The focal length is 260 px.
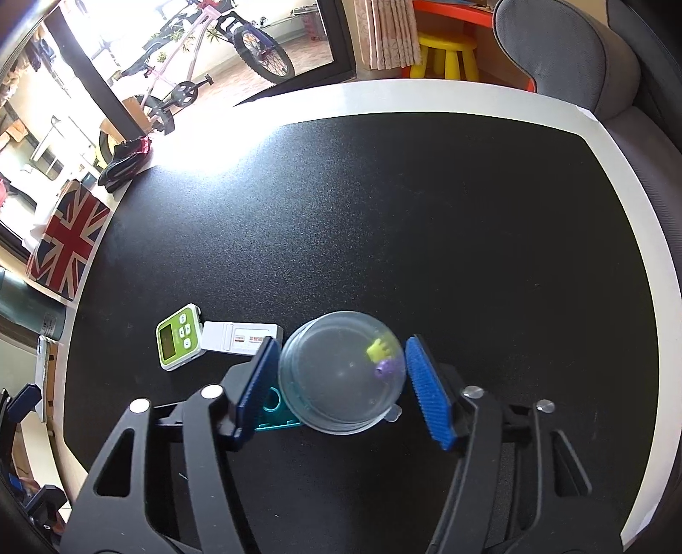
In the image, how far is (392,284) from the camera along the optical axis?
15.2 cm

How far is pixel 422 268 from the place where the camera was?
15.1 cm

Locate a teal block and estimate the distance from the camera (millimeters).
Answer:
[272, 409], 115 millimeters

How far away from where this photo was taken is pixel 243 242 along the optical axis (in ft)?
0.622

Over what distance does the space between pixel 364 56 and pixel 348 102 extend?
1.048 metres

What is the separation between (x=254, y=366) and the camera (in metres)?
0.092

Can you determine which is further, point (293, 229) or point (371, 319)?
point (293, 229)

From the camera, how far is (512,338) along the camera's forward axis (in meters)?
0.122

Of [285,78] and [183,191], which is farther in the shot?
[285,78]

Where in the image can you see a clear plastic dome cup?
(336, 375)

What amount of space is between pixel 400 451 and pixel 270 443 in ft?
0.241

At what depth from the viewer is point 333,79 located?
1072mm

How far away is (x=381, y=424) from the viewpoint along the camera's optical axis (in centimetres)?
12.1

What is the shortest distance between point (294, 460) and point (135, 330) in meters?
0.180

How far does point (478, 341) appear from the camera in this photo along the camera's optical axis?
0.127 metres

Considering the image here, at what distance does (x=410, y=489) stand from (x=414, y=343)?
0.084 metres

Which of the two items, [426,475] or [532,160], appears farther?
[532,160]

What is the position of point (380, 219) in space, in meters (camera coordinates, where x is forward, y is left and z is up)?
(0.172, -0.026, 0.038)

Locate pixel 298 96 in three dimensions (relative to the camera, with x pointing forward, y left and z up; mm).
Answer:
(279, 55, 233)
